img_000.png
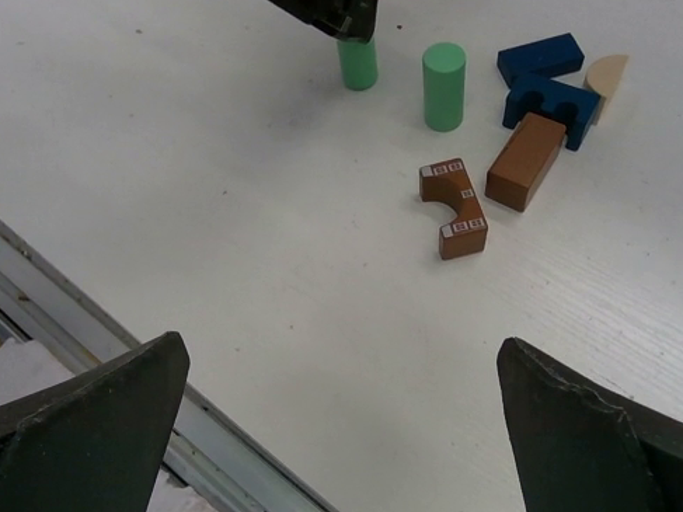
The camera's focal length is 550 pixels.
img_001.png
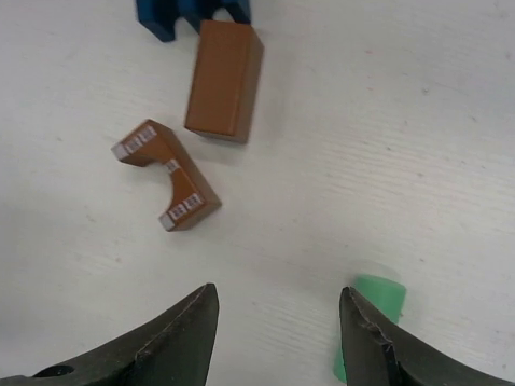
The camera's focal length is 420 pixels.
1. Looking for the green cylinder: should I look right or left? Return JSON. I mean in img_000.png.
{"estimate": "right"}
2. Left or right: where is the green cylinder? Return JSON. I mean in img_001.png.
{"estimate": "right"}
